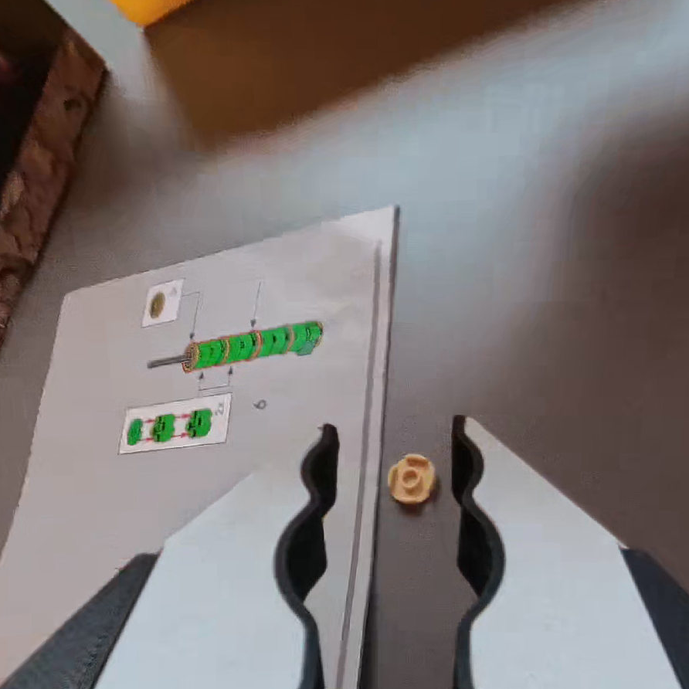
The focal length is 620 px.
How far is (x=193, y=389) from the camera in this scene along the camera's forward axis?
25.5 centimetres

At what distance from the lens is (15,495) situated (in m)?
0.281

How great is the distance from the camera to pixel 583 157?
8.47 inches

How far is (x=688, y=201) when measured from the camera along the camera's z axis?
189 mm

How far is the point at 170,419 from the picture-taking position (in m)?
0.254

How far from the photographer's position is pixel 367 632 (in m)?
0.173

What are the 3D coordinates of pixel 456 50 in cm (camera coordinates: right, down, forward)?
(4.5, -10.7, 26.8)

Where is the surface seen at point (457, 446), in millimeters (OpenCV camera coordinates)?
(23, 22, 122)

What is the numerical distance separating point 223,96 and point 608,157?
194 mm

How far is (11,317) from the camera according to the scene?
344 mm

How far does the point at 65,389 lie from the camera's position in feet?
0.970

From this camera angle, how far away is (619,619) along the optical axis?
0.073 m

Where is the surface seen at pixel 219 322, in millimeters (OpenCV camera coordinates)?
(-49, -5, 265)
